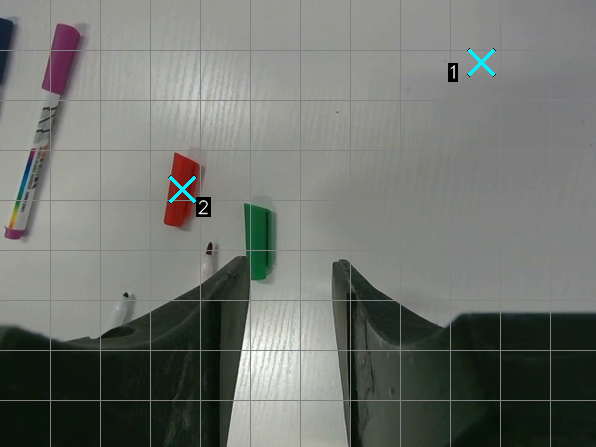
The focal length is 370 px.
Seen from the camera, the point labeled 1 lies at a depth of 0.18 m.
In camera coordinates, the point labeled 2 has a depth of 0.21 m.
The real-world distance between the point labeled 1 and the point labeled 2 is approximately 0.17 m.
